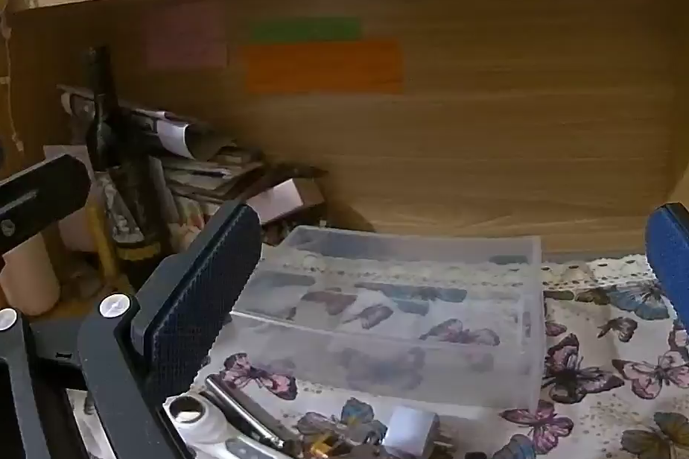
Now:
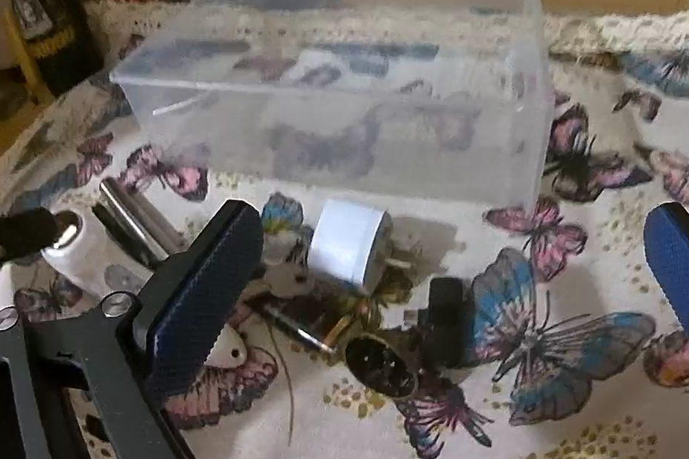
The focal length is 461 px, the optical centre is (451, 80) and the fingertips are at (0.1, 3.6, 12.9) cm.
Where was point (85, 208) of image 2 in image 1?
[202, 397]
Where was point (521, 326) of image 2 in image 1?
out of view
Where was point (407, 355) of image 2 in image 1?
out of view
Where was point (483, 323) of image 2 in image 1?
out of view
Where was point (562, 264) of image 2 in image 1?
[555, 443]
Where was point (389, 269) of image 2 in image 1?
[437, 447]
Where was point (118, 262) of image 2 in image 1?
[235, 437]
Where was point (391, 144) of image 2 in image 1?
[434, 367]
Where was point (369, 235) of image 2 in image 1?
[425, 428]
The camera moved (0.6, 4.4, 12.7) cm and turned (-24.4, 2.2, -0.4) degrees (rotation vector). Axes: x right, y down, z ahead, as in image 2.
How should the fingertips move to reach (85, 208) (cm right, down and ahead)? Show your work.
Same point in image 1: (202, 397)
Lens distortion: too large to triangulate
Depth by eye ≈ 22.3 cm
Right of the camera ≈ -24.1 cm
Down from the camera ≈ 8.4 cm
From the fingertips = (right, down, depth) - fingertips = (-24.1, 8.4, 22.3) - (0.1, 3.6, 12.9) = (-24.2, 4.8, 9.4) cm
Between the fingers? no
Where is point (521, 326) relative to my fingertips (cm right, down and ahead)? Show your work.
Same point in image 1: out of view, so can't triangulate
Depth by eye ≈ 18.2 cm
Right of the camera ≈ 3.1 cm
Down from the camera ≈ 10.9 cm
From the fingertips = (right, down, depth) - fingertips = (3.1, 10.9, 18.2) - (0.1, 3.6, 12.9) = (3.0, 7.3, 5.3) cm
Between the fingers? no
